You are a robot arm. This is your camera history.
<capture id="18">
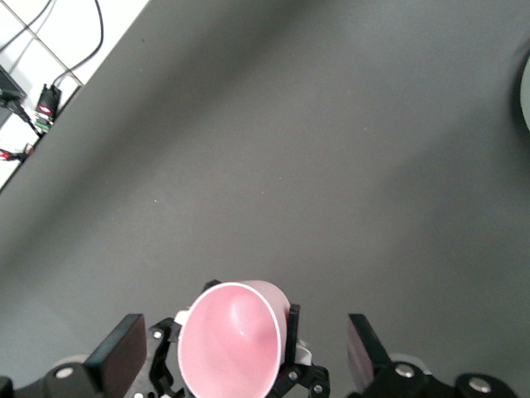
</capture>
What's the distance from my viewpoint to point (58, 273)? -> 0.737m
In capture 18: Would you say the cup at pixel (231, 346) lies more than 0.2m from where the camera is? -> Yep
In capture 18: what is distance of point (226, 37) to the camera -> 0.577m
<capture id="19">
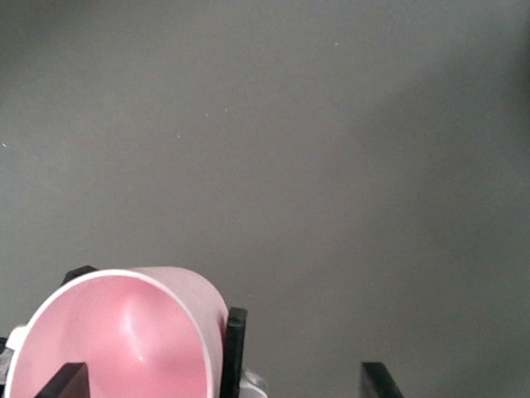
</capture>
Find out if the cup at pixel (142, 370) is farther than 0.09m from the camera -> Yep
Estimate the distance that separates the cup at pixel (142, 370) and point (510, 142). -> 0.508m
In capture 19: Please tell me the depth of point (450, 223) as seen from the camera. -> 0.581m
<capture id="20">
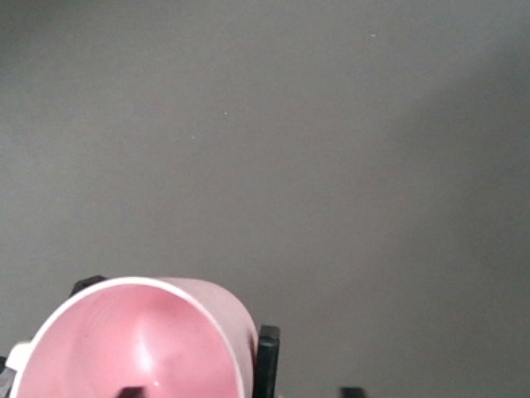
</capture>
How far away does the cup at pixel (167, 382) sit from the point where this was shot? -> 0.218m
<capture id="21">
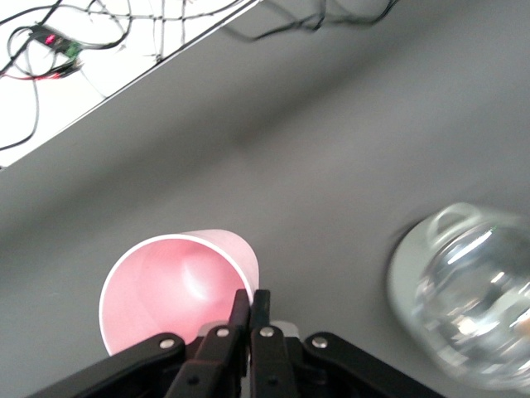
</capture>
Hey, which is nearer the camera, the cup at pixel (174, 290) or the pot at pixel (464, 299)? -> The cup
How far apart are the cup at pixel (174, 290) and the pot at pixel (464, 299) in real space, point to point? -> 0.553m
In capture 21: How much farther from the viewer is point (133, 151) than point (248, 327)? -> 0.441m
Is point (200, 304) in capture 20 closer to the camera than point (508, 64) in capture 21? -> Yep
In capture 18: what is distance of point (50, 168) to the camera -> 0.684m
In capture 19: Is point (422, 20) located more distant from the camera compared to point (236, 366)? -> Yep
